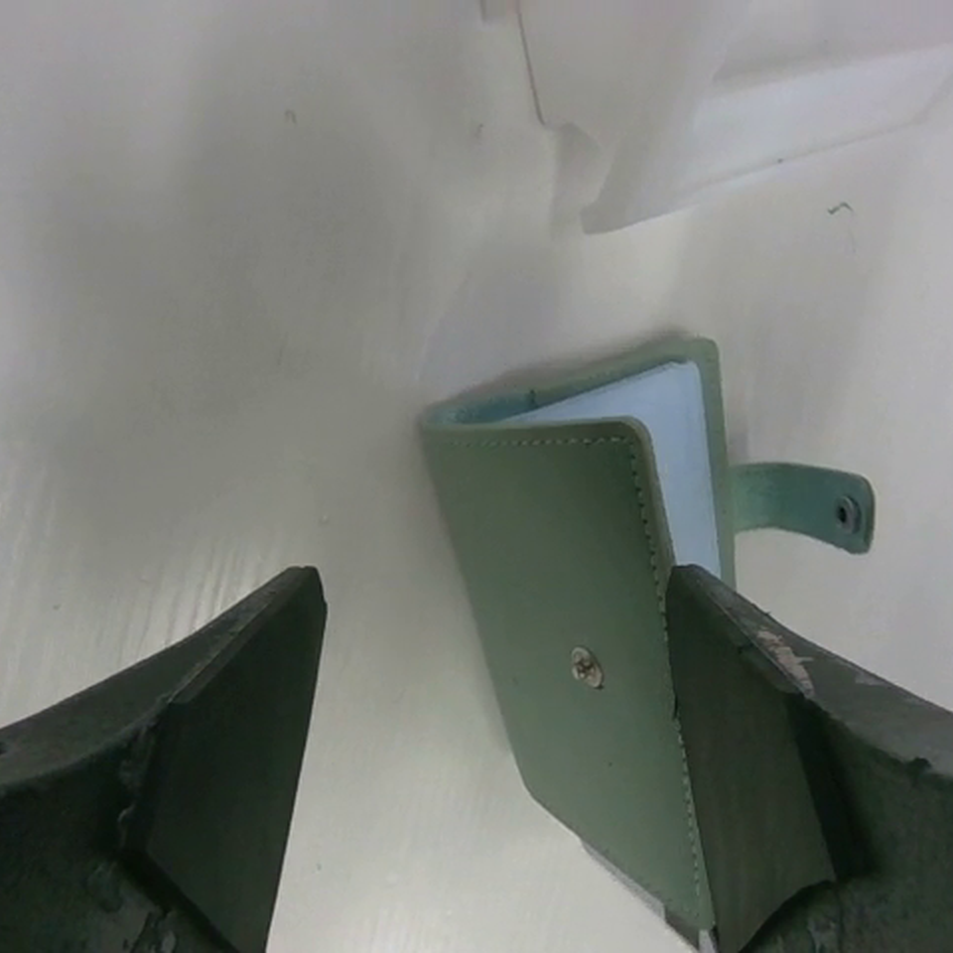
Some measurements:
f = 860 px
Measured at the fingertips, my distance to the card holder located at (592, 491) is 2.5 cm.
